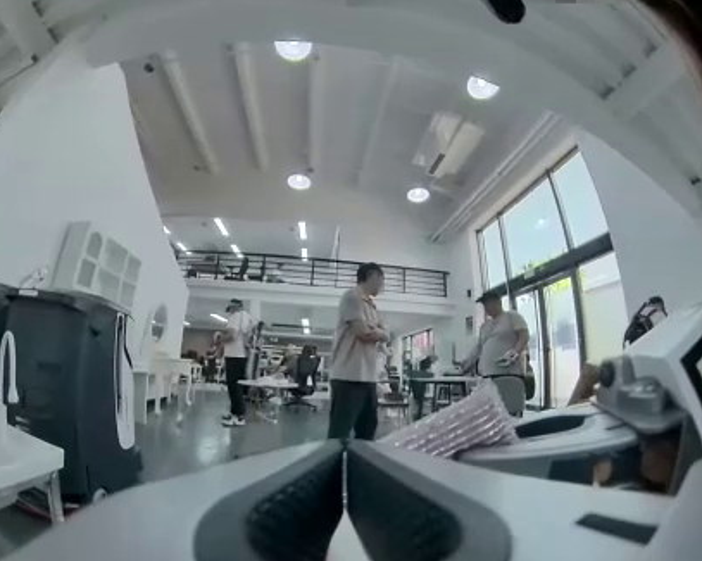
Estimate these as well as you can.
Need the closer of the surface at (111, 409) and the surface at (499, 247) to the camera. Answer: surface at (111, 409)
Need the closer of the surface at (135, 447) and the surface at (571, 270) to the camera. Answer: surface at (135, 447)
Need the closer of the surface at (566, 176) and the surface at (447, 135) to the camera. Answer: surface at (566, 176)
